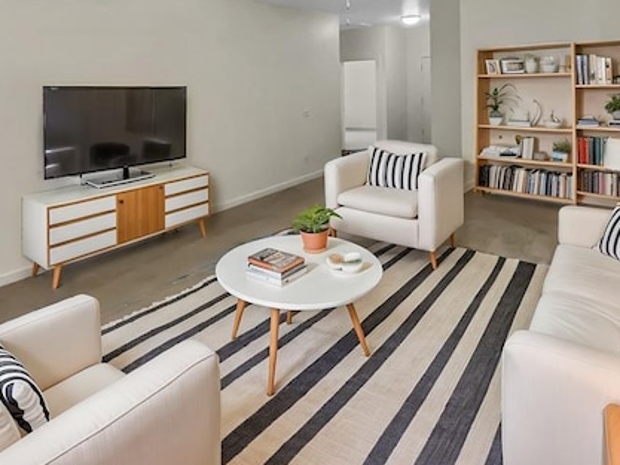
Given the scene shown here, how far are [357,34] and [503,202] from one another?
504 cm

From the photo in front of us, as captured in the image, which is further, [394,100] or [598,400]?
[394,100]

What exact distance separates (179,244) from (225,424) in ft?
8.90

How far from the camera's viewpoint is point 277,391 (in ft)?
7.94

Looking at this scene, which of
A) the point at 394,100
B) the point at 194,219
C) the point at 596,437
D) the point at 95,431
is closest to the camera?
the point at 95,431

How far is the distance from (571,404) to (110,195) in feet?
11.3

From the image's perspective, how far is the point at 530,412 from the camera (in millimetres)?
1580

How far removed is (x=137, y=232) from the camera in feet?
13.9

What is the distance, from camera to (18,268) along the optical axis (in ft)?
12.5

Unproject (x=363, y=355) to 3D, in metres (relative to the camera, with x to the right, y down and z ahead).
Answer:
(0.27, 0.63, 2.74)

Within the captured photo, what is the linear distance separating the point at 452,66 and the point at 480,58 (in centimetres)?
40

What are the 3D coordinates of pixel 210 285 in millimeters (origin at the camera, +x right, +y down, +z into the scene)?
(-708, 378, 3649)

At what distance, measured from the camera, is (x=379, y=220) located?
4195mm

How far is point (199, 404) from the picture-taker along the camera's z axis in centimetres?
131

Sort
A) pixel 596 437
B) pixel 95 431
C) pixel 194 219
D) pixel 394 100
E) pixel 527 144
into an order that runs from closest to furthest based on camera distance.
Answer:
pixel 95 431
pixel 596 437
pixel 194 219
pixel 527 144
pixel 394 100

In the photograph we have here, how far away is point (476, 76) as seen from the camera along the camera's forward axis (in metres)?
6.11

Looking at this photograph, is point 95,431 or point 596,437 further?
point 596,437

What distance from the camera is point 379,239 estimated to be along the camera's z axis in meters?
4.28

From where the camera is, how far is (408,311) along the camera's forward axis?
3.28 metres

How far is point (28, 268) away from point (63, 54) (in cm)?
169

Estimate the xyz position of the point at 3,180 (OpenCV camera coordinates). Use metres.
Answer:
(-2.24, -0.38, 3.62)

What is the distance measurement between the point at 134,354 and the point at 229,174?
345 centimetres

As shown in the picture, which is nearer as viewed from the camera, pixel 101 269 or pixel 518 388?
pixel 518 388
